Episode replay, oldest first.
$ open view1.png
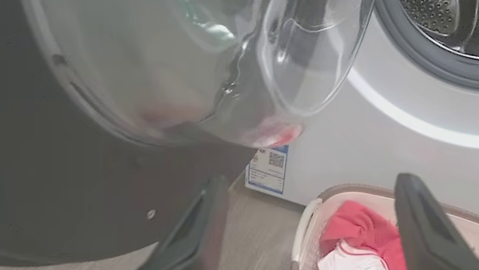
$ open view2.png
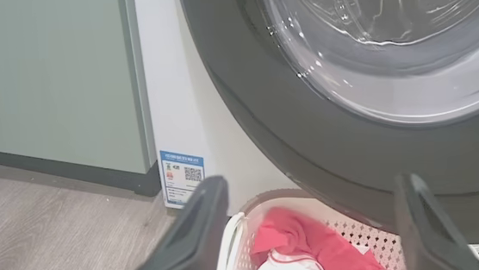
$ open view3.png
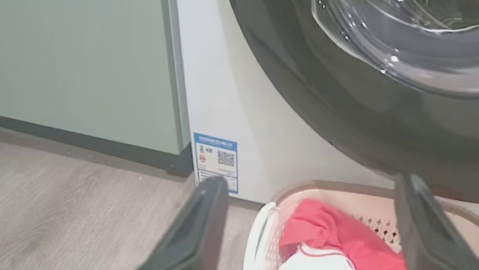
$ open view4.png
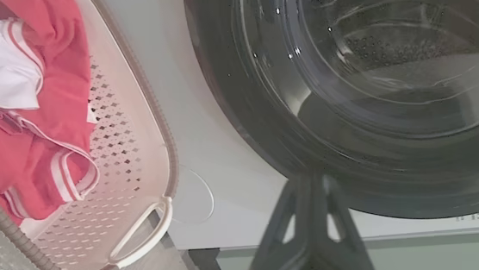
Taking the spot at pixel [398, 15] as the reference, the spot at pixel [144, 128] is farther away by 11.0 centimetres.
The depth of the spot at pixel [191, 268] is 83.6 centimetres.
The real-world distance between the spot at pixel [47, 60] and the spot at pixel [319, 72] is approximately 32.1 centimetres.
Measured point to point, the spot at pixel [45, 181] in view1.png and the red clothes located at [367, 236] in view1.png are 47.3 centimetres apart.
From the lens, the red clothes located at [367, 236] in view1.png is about 59.9 centimetres away.
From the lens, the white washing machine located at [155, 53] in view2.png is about 58.3 centimetres away.
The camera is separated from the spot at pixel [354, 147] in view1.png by 62.9 centimetres.
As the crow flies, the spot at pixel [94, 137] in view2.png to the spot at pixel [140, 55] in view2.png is 17.8 centimetres.
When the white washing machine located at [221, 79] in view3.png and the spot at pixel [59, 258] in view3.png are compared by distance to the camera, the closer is the white washing machine located at [221, 79] in view3.png.
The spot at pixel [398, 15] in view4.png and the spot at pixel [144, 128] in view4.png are 34.8 centimetres apart.
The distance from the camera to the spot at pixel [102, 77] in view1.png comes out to 24.6 centimetres.
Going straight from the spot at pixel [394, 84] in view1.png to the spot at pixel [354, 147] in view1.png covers 11.4 centimetres.
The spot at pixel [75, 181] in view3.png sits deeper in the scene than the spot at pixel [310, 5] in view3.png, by 35.2 centimetres.
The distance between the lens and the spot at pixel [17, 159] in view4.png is 48.6 centimetres.
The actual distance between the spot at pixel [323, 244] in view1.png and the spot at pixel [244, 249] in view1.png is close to 15.2 centimetres.
